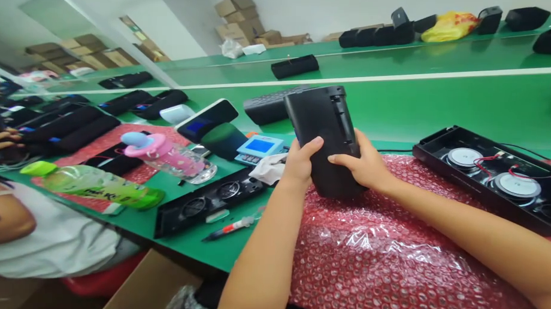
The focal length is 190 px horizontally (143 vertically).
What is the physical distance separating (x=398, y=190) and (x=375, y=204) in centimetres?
10.3

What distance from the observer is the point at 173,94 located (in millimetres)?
1087

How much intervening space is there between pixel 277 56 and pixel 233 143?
4.423ft

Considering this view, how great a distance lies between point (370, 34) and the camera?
0.898 m

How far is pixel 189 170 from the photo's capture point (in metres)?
0.508

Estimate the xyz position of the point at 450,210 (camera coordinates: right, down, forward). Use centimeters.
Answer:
(20.5, 9.2, 18.1)

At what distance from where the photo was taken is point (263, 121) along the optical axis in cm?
63.2

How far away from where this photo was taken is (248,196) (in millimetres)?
439

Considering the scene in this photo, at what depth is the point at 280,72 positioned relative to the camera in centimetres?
92.3

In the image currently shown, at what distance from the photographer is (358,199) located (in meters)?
0.323

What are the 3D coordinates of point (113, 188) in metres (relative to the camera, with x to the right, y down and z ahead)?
(-0.320, 0.092, 0.508)

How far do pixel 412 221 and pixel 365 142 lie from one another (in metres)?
0.184

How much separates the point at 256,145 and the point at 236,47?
1.517 m

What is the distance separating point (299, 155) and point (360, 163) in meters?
0.088

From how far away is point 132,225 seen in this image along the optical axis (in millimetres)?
558

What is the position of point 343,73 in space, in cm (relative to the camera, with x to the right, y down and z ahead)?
(44.4, -71.9, 116.3)

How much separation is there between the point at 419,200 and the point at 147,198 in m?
0.575

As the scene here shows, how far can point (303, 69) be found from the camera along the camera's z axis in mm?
894
